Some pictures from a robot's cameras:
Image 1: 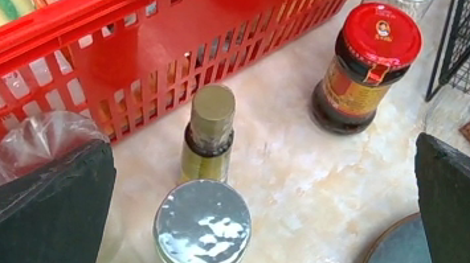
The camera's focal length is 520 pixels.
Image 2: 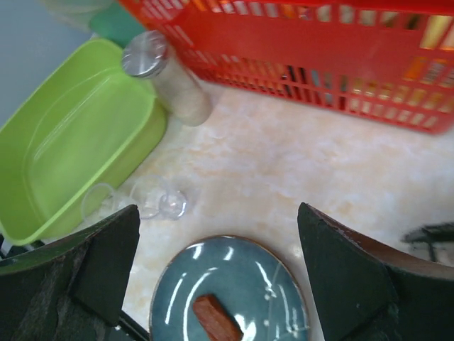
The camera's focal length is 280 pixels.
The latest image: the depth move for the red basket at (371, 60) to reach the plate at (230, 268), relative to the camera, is farther
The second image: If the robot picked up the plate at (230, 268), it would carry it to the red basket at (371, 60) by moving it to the right in the frame.
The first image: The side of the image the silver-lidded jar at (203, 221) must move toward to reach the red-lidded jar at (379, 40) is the right.
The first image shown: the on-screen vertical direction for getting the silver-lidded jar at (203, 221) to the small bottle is up
